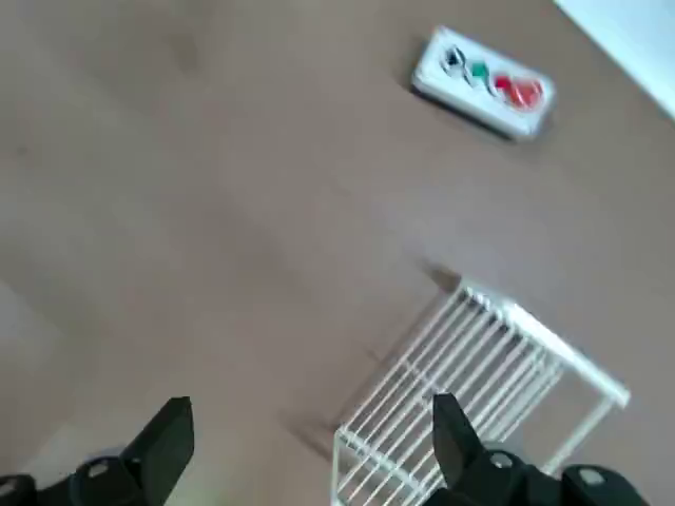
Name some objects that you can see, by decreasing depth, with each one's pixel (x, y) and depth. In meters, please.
1. white wire rack: [519, 384]; 0.618 m
2. white rectangular box: [490, 88]; 0.519 m

